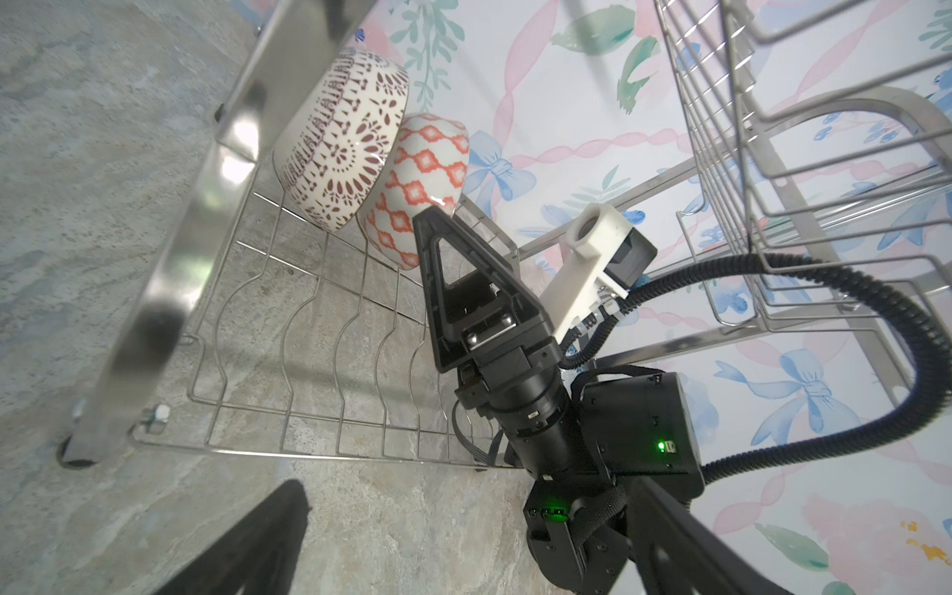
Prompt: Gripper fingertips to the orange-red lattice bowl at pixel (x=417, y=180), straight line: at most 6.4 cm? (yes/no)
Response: no

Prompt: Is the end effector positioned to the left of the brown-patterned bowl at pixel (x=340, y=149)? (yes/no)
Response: no

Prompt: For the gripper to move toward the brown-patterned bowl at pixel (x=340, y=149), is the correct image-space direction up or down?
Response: up

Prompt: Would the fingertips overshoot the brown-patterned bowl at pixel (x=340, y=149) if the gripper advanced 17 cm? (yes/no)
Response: yes

